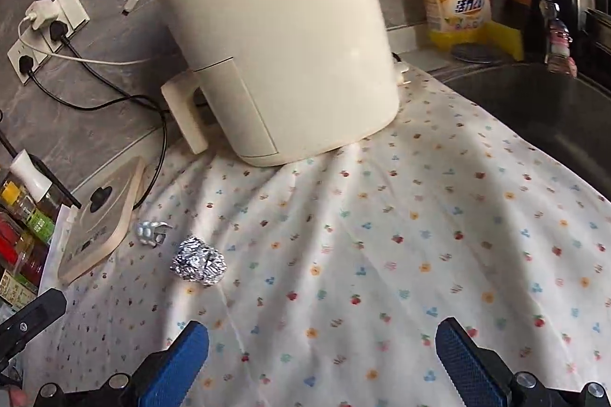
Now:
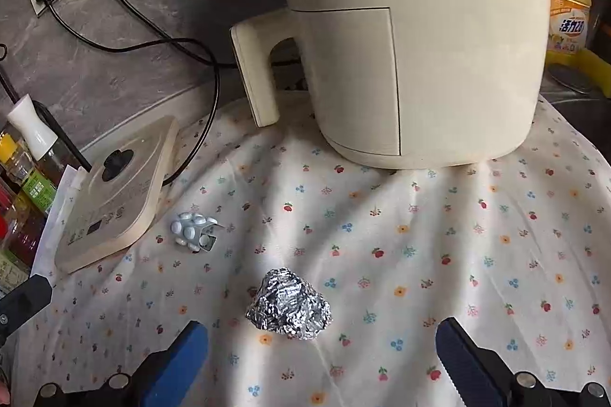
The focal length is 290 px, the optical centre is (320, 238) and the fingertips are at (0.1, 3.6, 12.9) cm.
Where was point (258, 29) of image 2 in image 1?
[177, 85]
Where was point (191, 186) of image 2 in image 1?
[152, 205]
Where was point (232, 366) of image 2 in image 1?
[168, 309]
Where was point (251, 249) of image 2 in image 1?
[185, 236]
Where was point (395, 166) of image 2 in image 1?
[280, 162]
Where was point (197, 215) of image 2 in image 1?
[153, 222]
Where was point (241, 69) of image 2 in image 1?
[173, 114]
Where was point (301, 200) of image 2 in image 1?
[219, 199]
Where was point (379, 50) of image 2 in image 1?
[236, 87]
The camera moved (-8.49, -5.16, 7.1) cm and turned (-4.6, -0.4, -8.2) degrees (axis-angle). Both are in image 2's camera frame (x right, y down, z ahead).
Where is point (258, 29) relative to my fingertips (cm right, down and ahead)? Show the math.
Match in image 1: (177, 85)
Lens distortion: too large to triangulate
Depth ≈ 18.8 cm
Right of the camera ≈ -5.1 cm
Down from the camera ≈ -17.1 cm
From the fingertips = (right, down, depth) − fingertips = (-5.1, -17.1, 18.8) − (0.1, 3.6, 12.9) = (-5.2, -20.7, 5.9) cm
Would the fingertips close on that exact spot? no
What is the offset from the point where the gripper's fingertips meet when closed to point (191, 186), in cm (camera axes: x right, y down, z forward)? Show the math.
Match in image 1: (152, 205)
Lens distortion: too large to triangulate
Depth ≈ 26.4 cm
Right of the camera ≈ -12.8 cm
Down from the camera ≈ -5.1 cm
From the fingertips = (right, down, depth) − fingertips = (-12.8, -5.1, 26.4) − (0.1, 3.6, 12.9) = (-12.9, -8.7, 13.5) cm
Would the fingertips close on that exact spot? no
